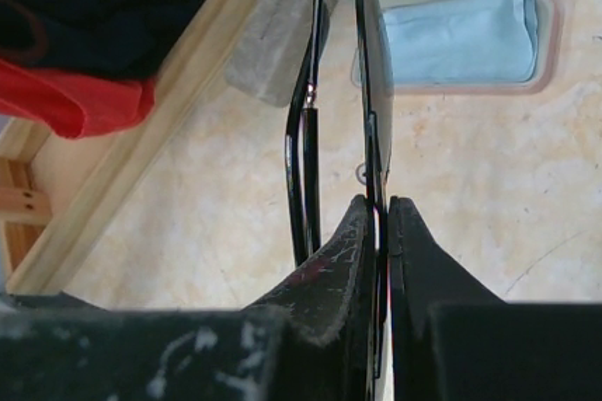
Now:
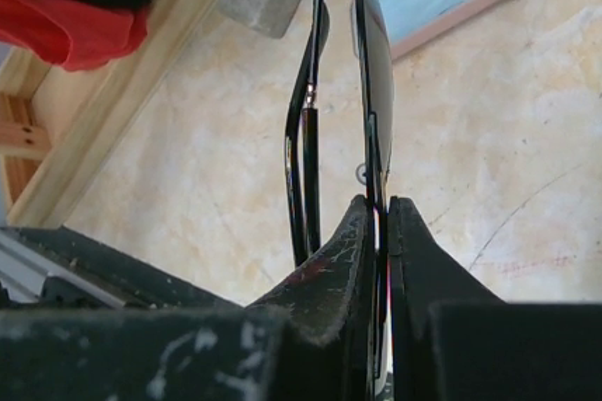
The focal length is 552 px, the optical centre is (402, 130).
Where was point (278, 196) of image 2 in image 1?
[285, 263]
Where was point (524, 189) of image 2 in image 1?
[527, 256]
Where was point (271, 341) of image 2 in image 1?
on the gripper
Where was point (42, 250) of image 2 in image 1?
hidden
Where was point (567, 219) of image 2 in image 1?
[570, 285]
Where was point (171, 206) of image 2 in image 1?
[176, 272]
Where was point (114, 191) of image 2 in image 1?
[116, 256]
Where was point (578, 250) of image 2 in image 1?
hidden
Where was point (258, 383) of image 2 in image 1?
on the gripper
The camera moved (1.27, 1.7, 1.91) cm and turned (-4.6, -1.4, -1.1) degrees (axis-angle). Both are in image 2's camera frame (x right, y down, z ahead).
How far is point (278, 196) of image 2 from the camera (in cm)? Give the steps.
Same point in image 1: (285, 263)
Lens distortion: small
With the camera's turn undone = (285, 263) rotated by (4.6, 1.4, 1.1) degrees = (299, 214)
Disparity in x = 299 - 278 = 21 px
Pixels from centre = 299 - 402 = -103 px
Depth = (focal length · move right - pixels from centre · move ahead) / disparity = (552 · 1.27 - (-103) · 1.91) / 21 = (701.04 - (-196.73)) / 21 = 897.77 / 21 = 42.8 cm
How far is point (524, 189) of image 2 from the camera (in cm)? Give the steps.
Same point in image 1: (527, 256)
Lens distortion: small
With the camera's turn undone = (527, 256) rotated by (4.6, 1.4, 1.1) degrees = (537, 213)
Disparity in y = 213 - 189 = 24 px
Pixels from centre = 213 - 130 = 83 px
Depth = (focal length · move down - pixels from centre · move ahead) / disparity = (552 · 1.7 - 83 · 1.91) / 24 = (938.4 - 158.53) / 24 = 779.87 / 24 = 32.5 cm
